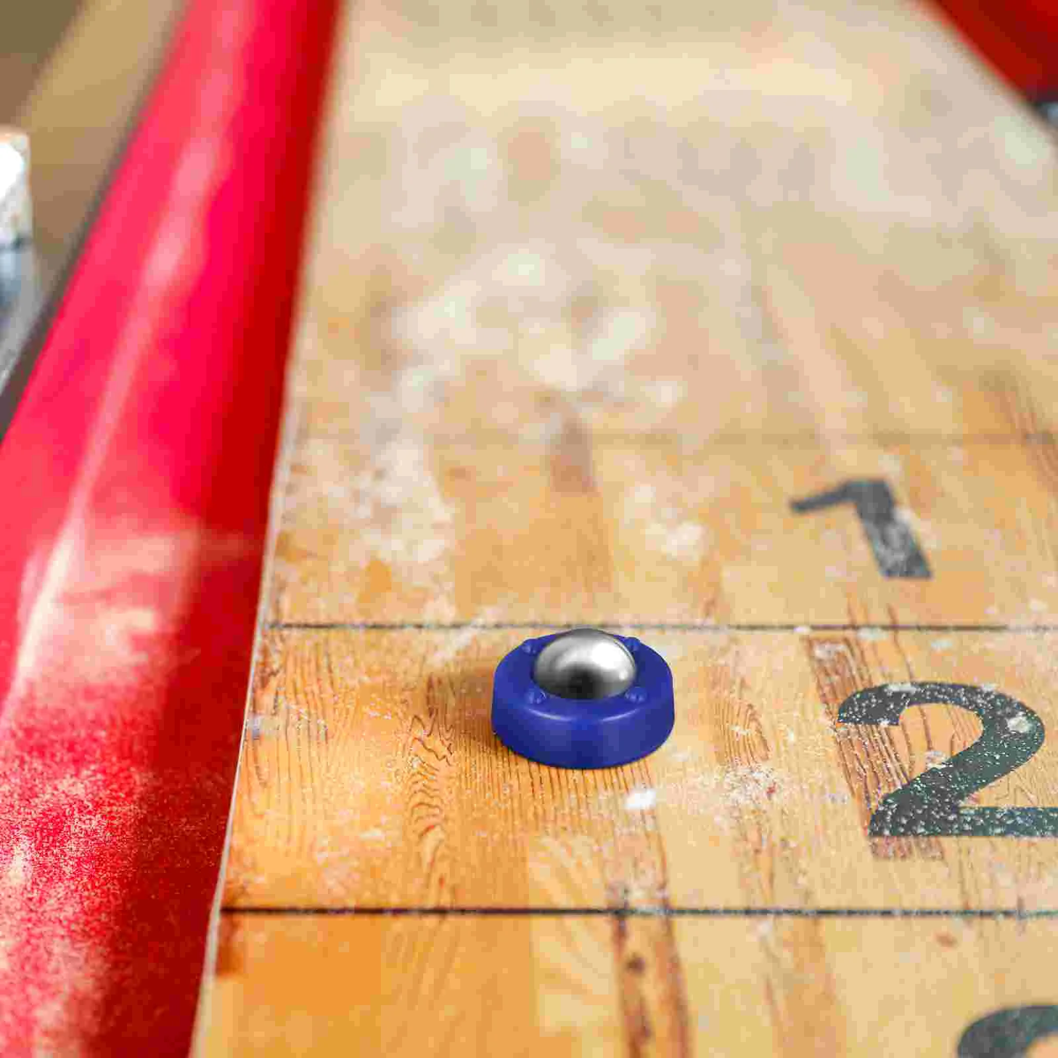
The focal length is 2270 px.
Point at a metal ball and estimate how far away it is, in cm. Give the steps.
Position in the image: (585, 666)
Edges: (533, 666), (635, 664)
Size in the image = √((635 - 533)² + (666 - 664)²) = 102 px
Real size ≈ 3.2 cm
Distance = focal length × real size / size in the image = 2270 × 3.2 / 102 = 71.2 cm
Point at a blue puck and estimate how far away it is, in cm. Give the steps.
Position in the image: (583, 698)
Edges: (492, 698), (672, 701)
Size in the image = √((672 - 492)² + (701 - 698)²) = 180 px
Real size ≈ 5.8 cm
Distance = focal length × real size / size in the image = 2270 × 5.8 / 180 = 73.1 cm
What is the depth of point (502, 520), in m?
0.89
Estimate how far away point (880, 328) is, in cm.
108.5
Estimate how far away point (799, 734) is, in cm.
75.7
